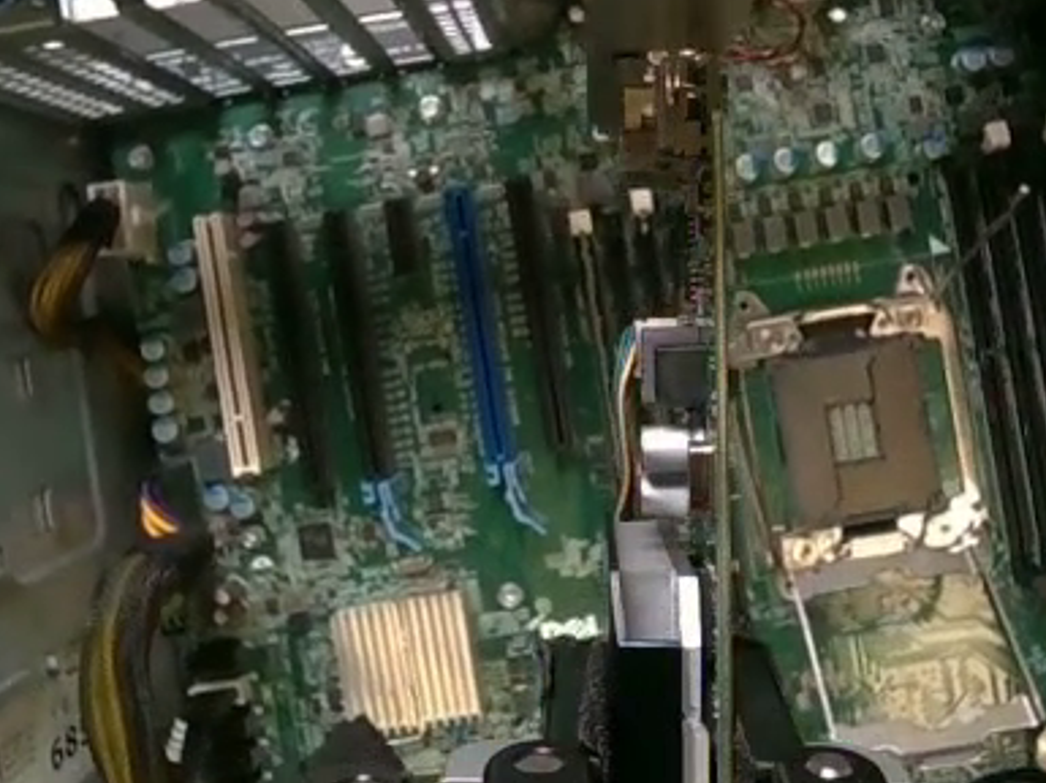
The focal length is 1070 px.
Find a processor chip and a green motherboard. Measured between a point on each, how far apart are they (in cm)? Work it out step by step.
Processor chip: at (851, 409), depth ≈ 35.2 cm
Green motherboard: at (446, 254), depth ≈ 35.9 cm
Difference in the image plane ≈ 14.3 cm
Depth difference = 35.9 - 35.2 = 0.7 cm
Distance = √(difference in the image plane² + depth difference²) = √(14.3² + 0.7²) = 14.3 cm
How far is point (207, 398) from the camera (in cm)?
36.0
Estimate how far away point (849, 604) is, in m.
0.35
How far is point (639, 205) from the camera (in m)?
0.34
